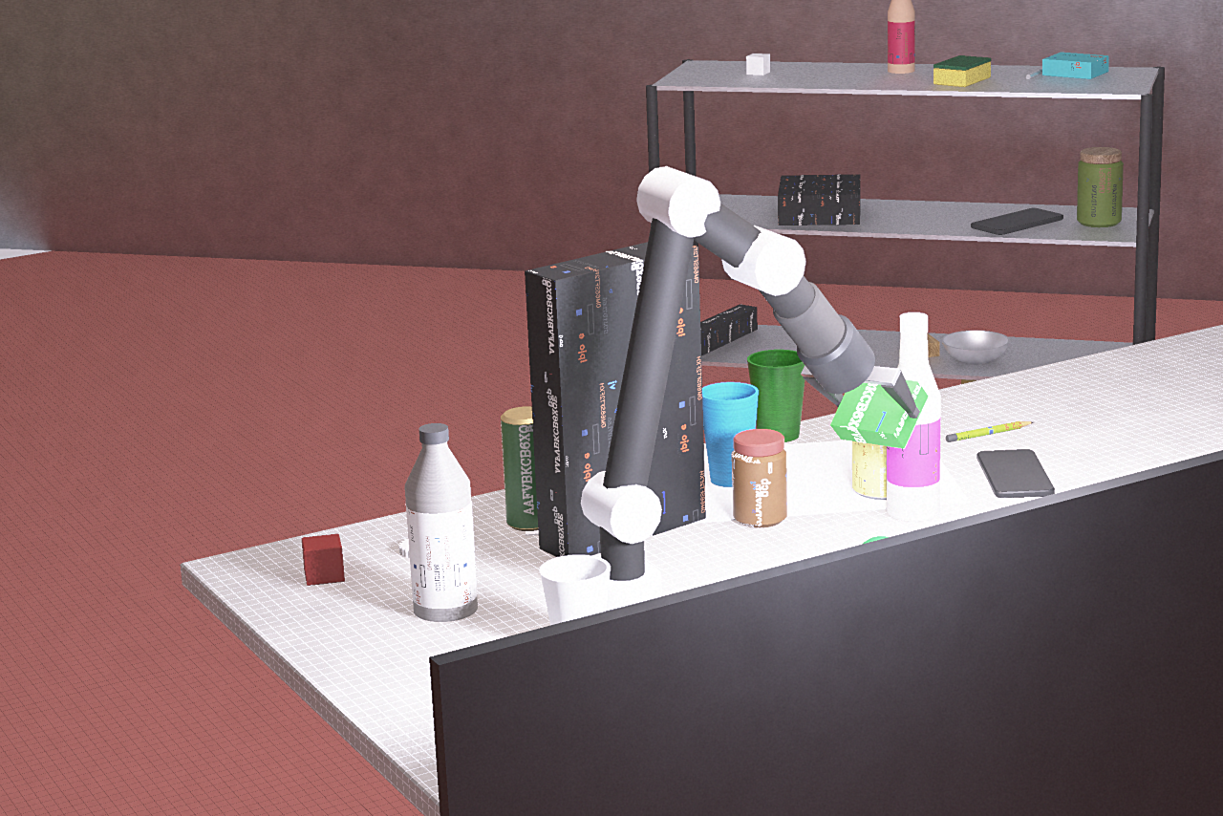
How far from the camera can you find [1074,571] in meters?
2.32

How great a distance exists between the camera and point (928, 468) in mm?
2644

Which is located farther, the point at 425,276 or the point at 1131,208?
the point at 425,276

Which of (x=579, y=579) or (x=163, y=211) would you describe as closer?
(x=579, y=579)

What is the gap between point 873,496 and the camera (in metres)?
2.72

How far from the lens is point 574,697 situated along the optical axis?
2060 millimetres

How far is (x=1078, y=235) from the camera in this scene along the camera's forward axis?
3.85 meters

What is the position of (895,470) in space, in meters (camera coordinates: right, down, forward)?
(0.319, 0.070, 2.652)

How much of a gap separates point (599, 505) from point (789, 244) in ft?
1.08

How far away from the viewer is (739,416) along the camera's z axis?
2750 mm

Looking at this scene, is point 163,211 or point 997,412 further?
point 163,211

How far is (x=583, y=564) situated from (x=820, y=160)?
3926mm

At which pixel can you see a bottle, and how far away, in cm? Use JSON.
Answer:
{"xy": [440, 531], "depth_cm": 241.7}

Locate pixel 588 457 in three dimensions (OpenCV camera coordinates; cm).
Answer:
(-2.5, 5.3, 256.4)

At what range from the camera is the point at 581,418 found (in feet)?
8.35

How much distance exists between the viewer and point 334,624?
2.46m

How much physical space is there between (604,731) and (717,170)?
14.125 ft

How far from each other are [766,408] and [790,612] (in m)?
0.79

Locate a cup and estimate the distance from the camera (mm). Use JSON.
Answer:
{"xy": [724, 423], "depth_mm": 2753}
